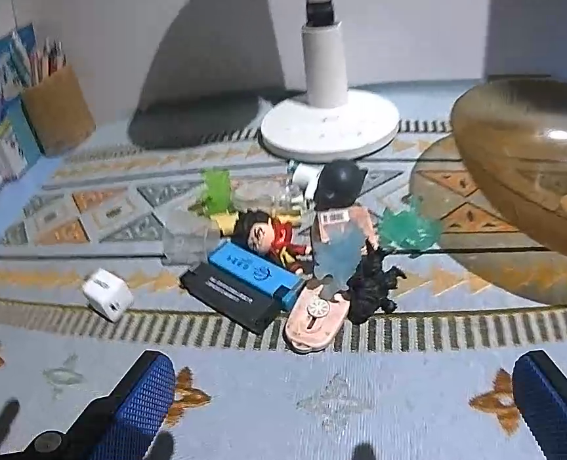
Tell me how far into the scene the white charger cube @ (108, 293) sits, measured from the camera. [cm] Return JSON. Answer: {"result_cm": 27.6}
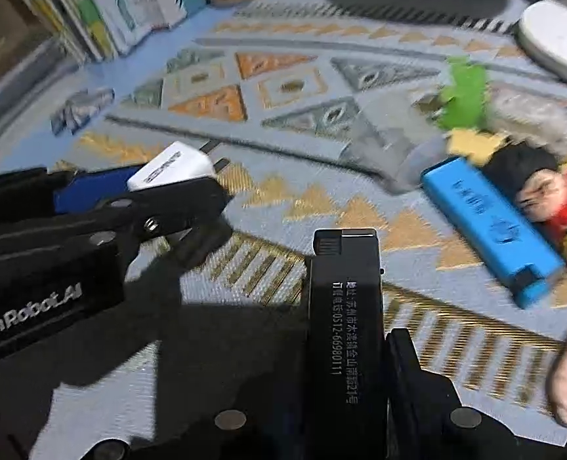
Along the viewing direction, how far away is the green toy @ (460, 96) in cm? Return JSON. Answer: {"result_cm": 19.4}
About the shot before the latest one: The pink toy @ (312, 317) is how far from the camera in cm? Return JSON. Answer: {"result_cm": 25.3}
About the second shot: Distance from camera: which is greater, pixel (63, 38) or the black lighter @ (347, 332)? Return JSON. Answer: {"result": "pixel (63, 38)"}
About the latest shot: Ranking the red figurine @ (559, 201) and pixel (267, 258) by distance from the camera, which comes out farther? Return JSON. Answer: {"result": "pixel (267, 258)"}
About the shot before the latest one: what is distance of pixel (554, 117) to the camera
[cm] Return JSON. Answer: {"result_cm": 35.3}
